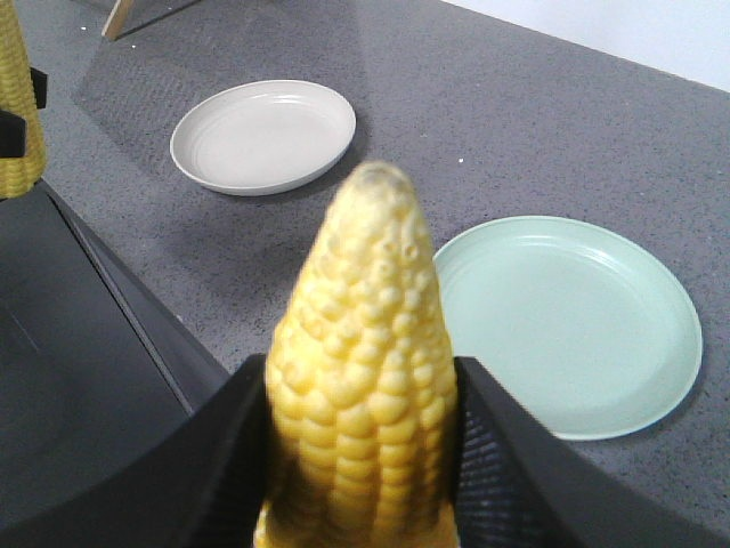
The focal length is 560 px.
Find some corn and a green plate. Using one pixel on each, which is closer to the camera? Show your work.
Corn: at (361, 377), depth: about 9.1 cm
Green plate: at (584, 325), depth: about 42.0 cm
Comparison: 9.1 < 42.0
Closer: corn
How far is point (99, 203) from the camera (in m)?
0.588
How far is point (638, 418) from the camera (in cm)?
35.9
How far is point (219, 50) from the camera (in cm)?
79.8
